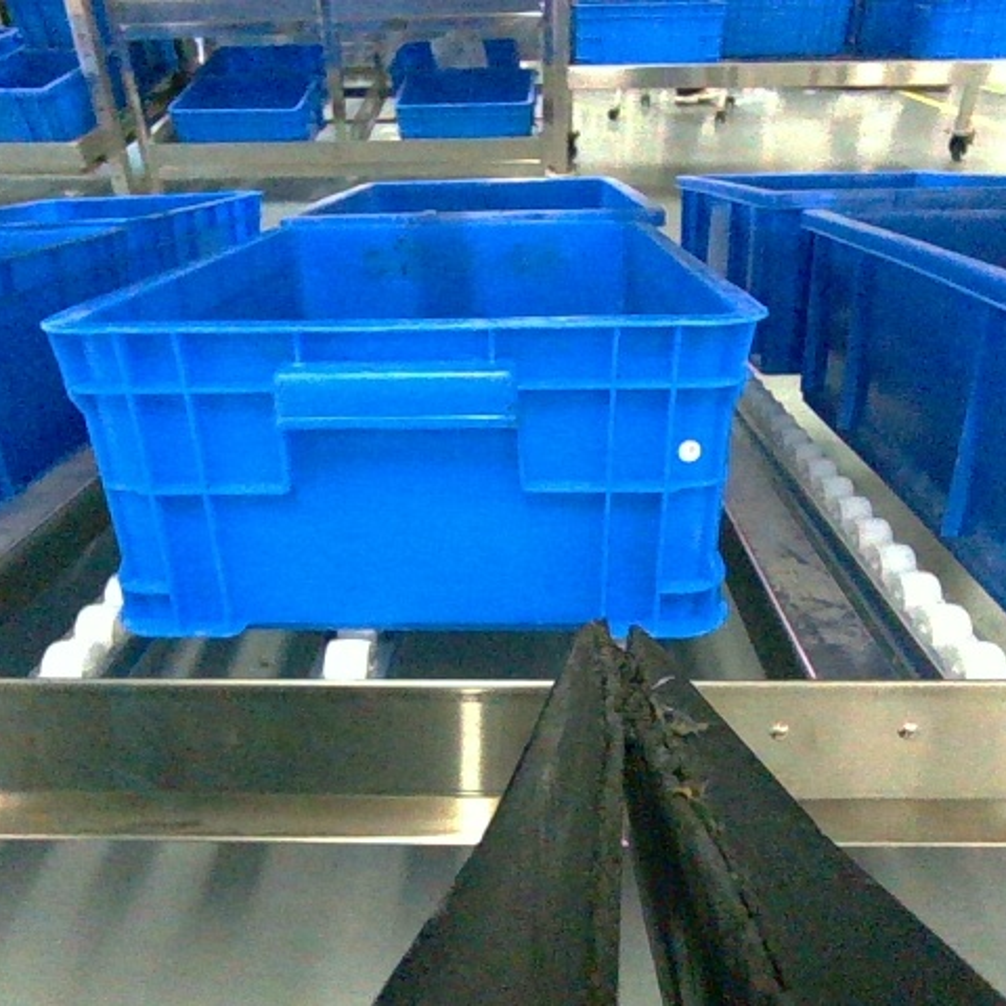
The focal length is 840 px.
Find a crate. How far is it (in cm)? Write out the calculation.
Position in the image: (399, 441)
Opposite edges: (78, 408), (734, 408)
Apparent size = 734 - 78 = 656 px
Real size ≈ 28.9 cm
Distance from the camera = focal length · real size / apparent size = 840 · 28.9 / 656 = 37.0 cm
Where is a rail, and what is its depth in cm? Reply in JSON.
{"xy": [189, 757], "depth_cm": 37.3}
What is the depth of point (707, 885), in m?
0.06
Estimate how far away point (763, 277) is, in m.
0.79
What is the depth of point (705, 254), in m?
0.95
